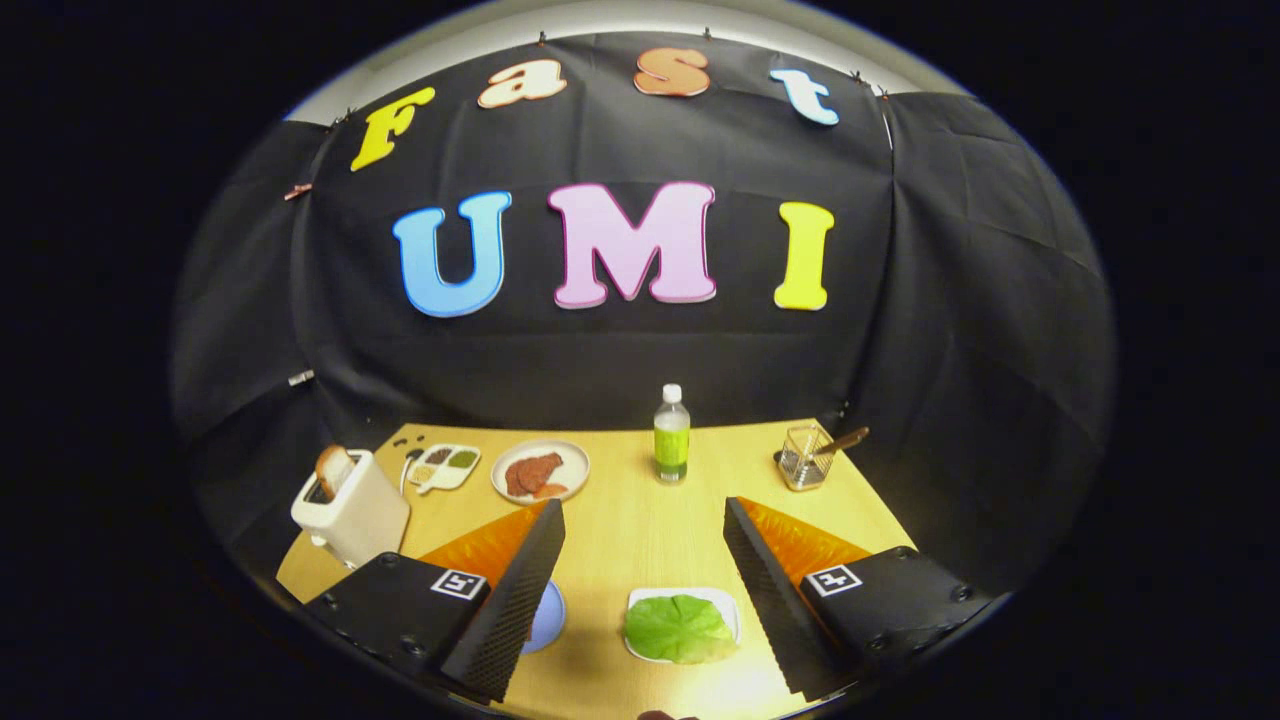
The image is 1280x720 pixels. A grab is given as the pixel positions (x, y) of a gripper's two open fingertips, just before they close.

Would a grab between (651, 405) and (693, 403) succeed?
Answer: Yes

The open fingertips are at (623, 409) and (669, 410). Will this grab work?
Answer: No

